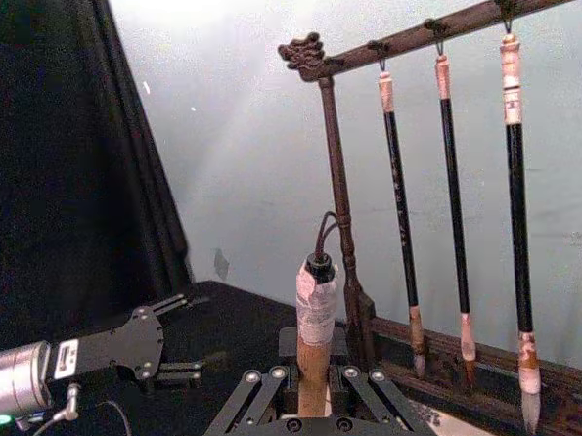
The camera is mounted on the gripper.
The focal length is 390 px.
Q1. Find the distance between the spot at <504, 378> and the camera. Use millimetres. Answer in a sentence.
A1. The spot at <504, 378> sits 293 mm from the camera.

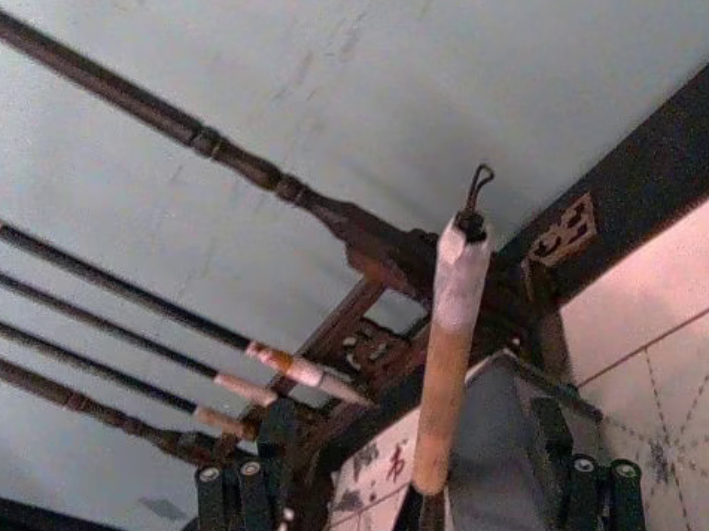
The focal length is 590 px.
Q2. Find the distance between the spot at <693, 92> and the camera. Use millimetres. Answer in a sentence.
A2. The spot at <693, 92> sits 298 mm from the camera.

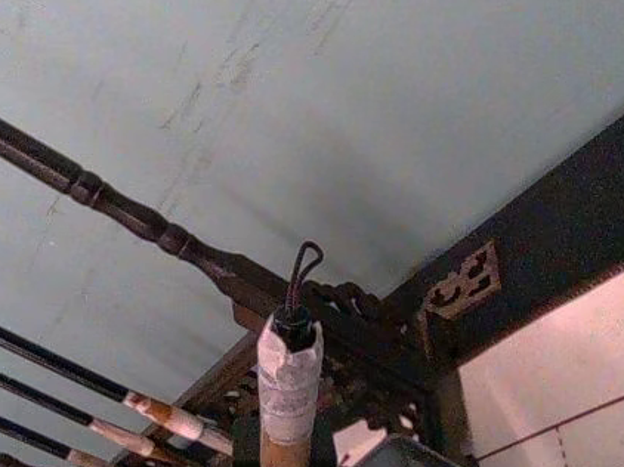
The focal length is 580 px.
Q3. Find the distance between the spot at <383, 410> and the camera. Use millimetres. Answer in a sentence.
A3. The spot at <383, 410> sits 257 mm from the camera.

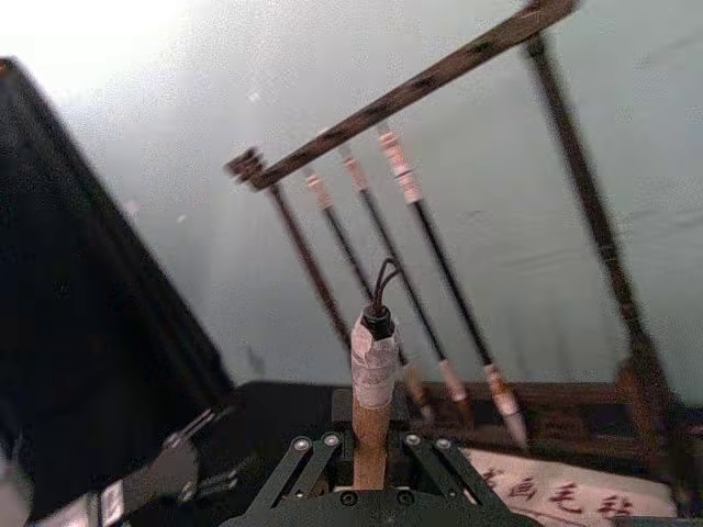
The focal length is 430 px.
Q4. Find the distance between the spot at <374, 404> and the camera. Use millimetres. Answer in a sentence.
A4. The spot at <374, 404> sits 132 mm from the camera.

